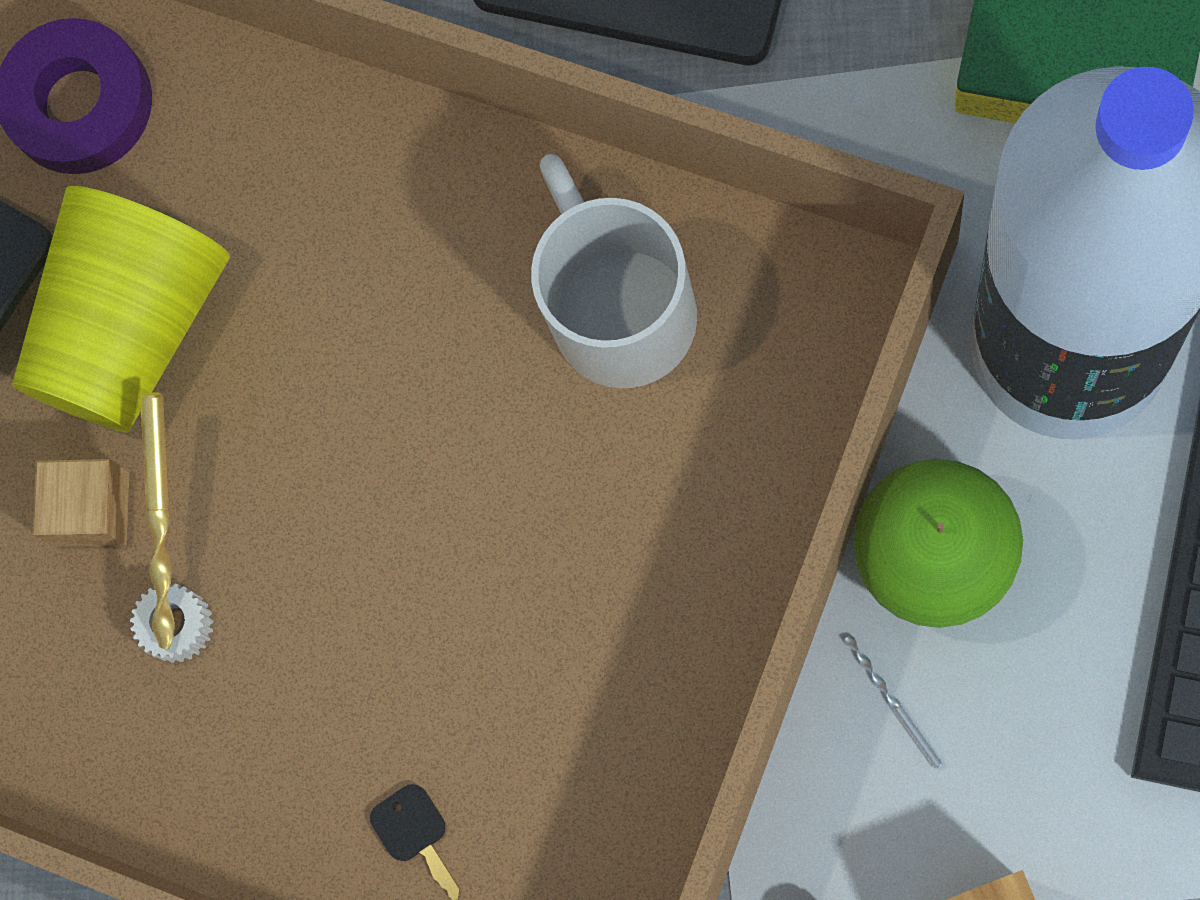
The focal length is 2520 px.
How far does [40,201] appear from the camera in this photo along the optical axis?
3.873ft

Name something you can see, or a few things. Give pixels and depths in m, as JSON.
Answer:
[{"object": "cup", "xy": [112, 306], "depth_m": 1.092}, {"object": "bottle", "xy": [1091, 252], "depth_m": 0.869}]

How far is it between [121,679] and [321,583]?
0.327ft

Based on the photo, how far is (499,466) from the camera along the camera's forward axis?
44.57 inches

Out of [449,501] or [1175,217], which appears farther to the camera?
[449,501]

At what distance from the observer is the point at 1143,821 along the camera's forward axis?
1.07 m

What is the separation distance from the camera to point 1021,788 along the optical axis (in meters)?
1.08

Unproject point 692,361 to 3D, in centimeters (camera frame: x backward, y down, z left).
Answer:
(-113.3, -4.0, -4.2)

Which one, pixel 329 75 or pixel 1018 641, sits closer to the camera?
pixel 1018 641

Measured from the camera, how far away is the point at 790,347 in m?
1.13

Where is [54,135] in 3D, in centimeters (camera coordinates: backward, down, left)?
(-116.6, -14.6, 25.3)

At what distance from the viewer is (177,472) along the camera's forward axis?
1.15m

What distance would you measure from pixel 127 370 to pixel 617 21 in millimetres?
278

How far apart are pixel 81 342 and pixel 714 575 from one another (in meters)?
0.29

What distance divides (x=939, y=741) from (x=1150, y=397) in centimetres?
17.5

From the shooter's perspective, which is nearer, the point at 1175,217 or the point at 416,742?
the point at 1175,217

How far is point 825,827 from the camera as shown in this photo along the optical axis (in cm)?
108.8

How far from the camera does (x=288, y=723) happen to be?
1118mm
